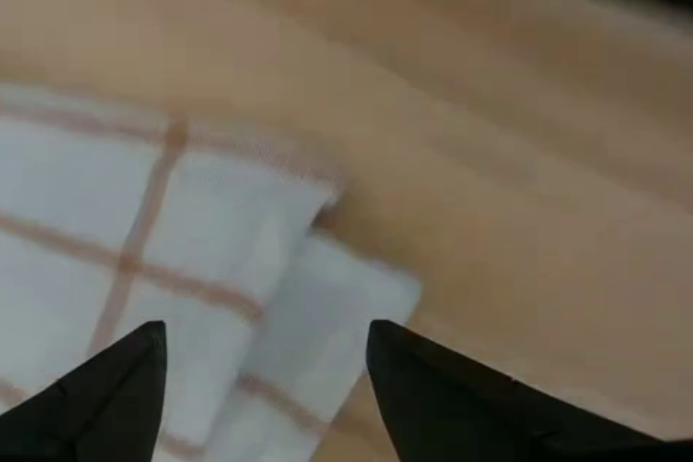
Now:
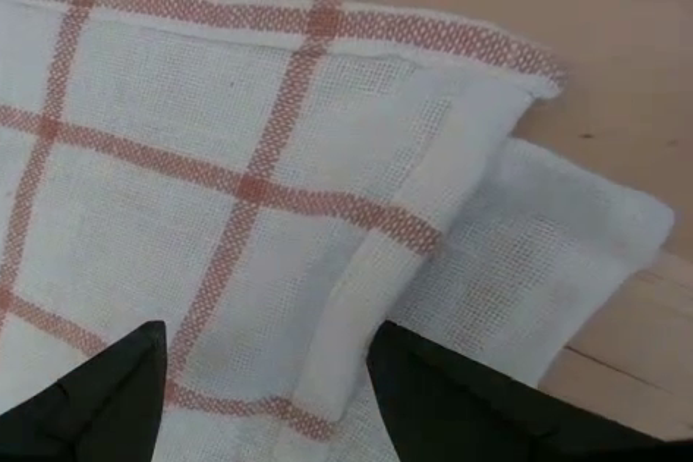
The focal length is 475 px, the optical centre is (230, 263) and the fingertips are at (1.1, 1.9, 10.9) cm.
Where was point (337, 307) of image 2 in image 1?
[199, 359]
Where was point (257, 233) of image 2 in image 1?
[133, 300]
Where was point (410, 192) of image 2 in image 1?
[244, 272]
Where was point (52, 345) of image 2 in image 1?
out of view
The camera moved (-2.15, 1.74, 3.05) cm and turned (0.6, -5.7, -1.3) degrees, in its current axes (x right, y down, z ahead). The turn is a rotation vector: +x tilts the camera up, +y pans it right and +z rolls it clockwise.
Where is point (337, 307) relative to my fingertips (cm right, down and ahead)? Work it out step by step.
Match in image 1: (199, 359)
Lens distortion: small
Without the rotation = (199, 359) rotated by (-0.6, 5.7, 1.3) degrees = (244, 364)
Disparity in x = 244 - 337 = -93 px
Pixels from centre = 244 - 230 = 14 px
Depth = (focal length · move right - pixels from centre · move ahead) / disparity = (475 · (-2.15) - 14 · 3.05) / (-93) = (-1021.25 - 42.7) / (-93) = -1063.95 / (-93) = 11.4 cm
Right of the camera = (x - centre x) · depth / focal length = (337 - 230) · 11.4 / 475 = 2.6 cm
Down from the camera = (y - centre y) · depth / focal length = (307 - 263) · 11.4 / 475 = 1.1 cm
From the fingertips = (right, down, depth) - fingertips = (2.6, 1.1, 11.4) - (1.1, 1.9, 10.9) = (1.5, -0.8, 0.5) cm
Is that point where the fingertips would close? maybe
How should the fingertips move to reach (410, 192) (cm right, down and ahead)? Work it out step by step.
Match in image 1: (244, 272)
Lens distortion: small
Without the rotation = (244, 272) rotated by (-0.6, 5.7, 1.3) degrees = (291, 278)
Disparity in x = 291 - 410 = -119 px
Pixels from centre = 291 - 230 = 61 px
Depth = (focal length · move right - pixels from centre · move ahead) / disparity = (475 · (-2.15) - 61 · 3.05) / (-119) = (-1021.25 - 186.05) / (-119) = -1207.3 / (-119) = 10.1 cm
Right of the camera = (x - centre x) · depth / focal length = (410 - 230) · 10.1 / 475 = 3.8 cm
Down from the camera = (y - centre y) · depth / focal length = (192 - 263) · 10.1 / 475 = -1.5 cm
From the fingertips = (right, down, depth) - fingertips = (3.8, -1.5, 10.1) - (1.1, 1.9, 10.9) = (2.7, -3.4, -0.8) cm
Is that point where the fingertips would close? no
